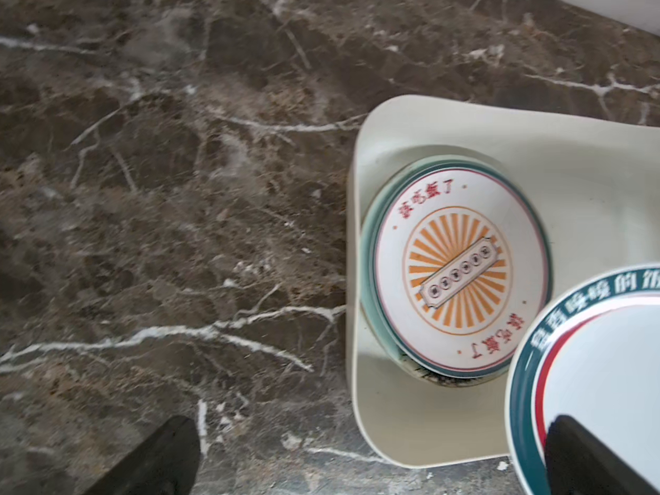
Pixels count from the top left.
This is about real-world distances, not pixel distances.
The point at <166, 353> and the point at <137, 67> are twenty-three centimetres apart.
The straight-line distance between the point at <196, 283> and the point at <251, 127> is fourteen centimetres.
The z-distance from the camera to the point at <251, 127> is thirty-three centimetres.
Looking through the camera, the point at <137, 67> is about thirty-two centimetres away.
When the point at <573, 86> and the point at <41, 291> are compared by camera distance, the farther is the point at <573, 86>.
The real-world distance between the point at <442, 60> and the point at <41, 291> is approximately forty-one centimetres.
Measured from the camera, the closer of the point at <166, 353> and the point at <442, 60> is the point at <166, 353>.
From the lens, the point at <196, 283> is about thirty-one centimetres away.
